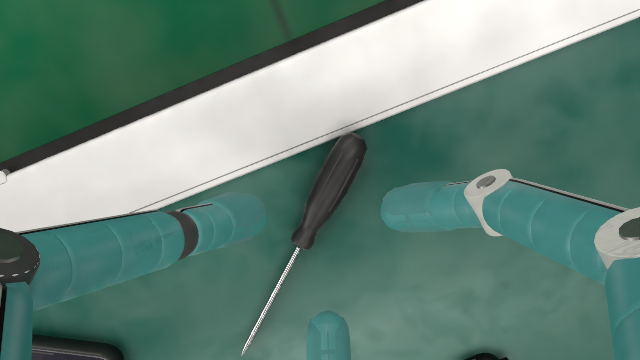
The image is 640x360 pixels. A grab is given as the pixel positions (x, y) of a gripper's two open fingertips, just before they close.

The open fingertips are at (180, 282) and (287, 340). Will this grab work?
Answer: No

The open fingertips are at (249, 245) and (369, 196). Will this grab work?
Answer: No

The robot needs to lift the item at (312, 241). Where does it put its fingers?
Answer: [[292, 178], [350, 214]]

